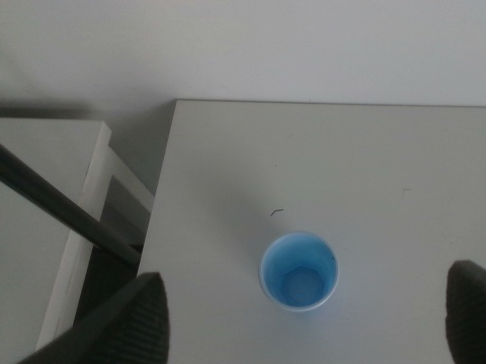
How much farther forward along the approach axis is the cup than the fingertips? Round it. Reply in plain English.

Along the tool axis, the cup sits beyond the tool tip by 32 centimeters.

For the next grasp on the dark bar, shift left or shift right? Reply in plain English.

To bring the tool in line with the dark bar, nudge it left.

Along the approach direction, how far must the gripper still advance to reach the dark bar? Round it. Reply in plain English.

Counting only the direction the gripper points, the dark bar is ahead of the jaw tips by 22 centimeters.

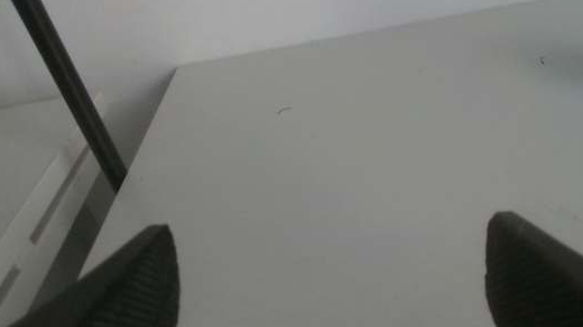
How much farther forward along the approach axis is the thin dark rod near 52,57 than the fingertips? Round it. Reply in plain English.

Along the tool axis, the thin dark rod near 52,57 sits beyond the tool tip by 30 centimeters.

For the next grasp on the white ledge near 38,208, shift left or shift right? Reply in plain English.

To bring the tool in line with the white ledge near 38,208, nudge it left.

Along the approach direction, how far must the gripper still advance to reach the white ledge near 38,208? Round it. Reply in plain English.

Counting only the direction the gripper points, the white ledge near 38,208 is ahead of the jaw tips by 31 centimeters.

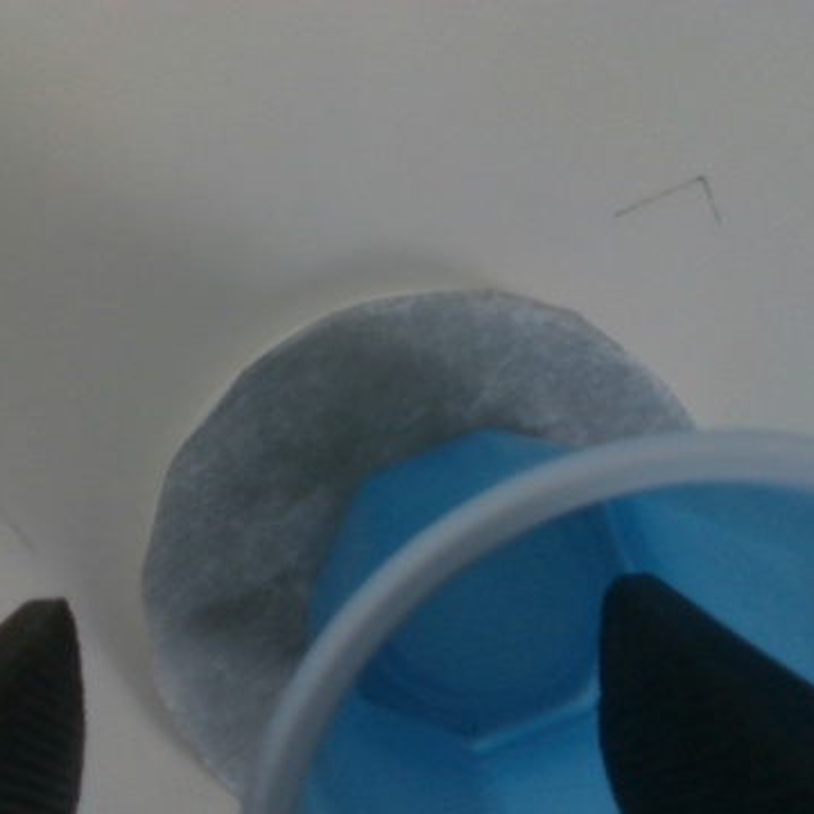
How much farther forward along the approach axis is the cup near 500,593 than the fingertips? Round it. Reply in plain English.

Along the tool axis, the cup near 500,593 sits beyond the tool tip by 4 centimeters.

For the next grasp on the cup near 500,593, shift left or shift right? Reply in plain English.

To bring the tool in line with the cup near 500,593, nudge it right.

